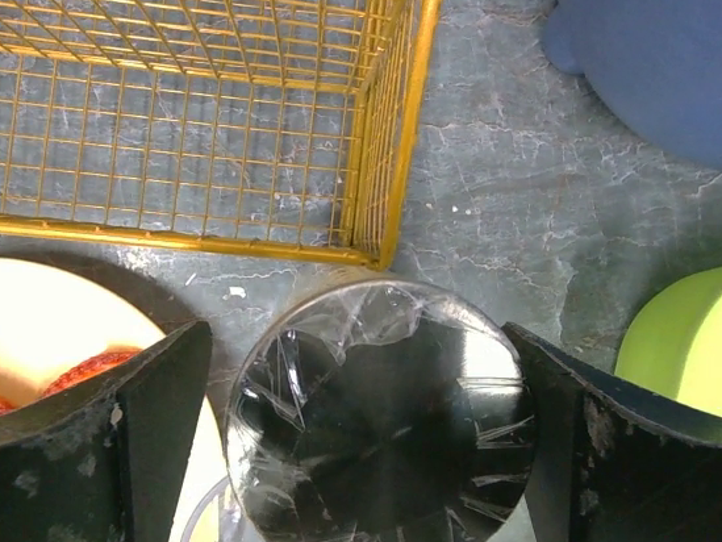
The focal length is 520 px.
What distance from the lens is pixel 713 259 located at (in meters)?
0.282

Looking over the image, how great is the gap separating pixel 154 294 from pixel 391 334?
0.592ft

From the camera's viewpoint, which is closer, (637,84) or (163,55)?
(637,84)

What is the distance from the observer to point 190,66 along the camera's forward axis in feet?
0.798

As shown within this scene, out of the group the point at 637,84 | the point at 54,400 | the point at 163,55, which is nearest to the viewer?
the point at 54,400

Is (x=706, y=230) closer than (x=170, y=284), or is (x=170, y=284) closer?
(x=170, y=284)

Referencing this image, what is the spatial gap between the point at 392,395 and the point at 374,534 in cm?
3.0

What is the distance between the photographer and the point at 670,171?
27.5 cm

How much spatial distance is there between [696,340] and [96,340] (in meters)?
0.259

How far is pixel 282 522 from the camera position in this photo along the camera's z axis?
10.7 centimetres

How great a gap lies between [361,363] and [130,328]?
16.6cm

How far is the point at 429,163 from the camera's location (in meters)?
0.260

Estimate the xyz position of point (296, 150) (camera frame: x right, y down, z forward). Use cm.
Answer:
(-3.2, -5.9, 25.2)

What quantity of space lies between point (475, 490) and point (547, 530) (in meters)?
0.019

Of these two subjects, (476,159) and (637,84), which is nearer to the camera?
(637,84)

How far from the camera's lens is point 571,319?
0.904 feet

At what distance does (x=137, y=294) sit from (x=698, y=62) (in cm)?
25.1

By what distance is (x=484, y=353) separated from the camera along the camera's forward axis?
107mm

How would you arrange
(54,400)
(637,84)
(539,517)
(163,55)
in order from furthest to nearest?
(163,55) → (637,84) → (539,517) → (54,400)

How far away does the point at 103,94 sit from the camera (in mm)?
241

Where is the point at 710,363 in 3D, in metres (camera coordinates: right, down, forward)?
(0.136, 0.036, 0.199)

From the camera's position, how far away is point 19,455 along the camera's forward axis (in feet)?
0.214

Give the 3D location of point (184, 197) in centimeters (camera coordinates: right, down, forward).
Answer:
(-8.6, -3.5, 24.9)
